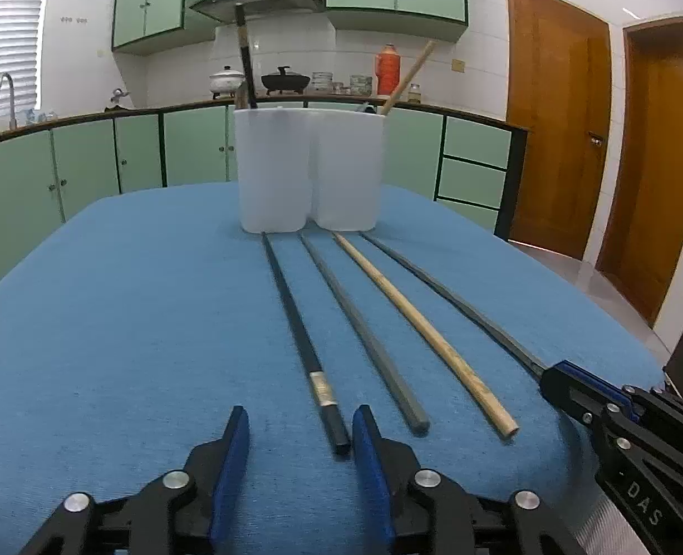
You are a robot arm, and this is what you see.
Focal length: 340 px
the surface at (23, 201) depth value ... 36 inches
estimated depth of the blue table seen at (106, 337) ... 6 inches
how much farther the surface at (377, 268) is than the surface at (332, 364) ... 4 inches
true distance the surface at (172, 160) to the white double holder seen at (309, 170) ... 78 inches
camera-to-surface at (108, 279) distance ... 9 inches
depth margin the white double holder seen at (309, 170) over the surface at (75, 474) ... 9 inches
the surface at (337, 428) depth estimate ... 5 inches
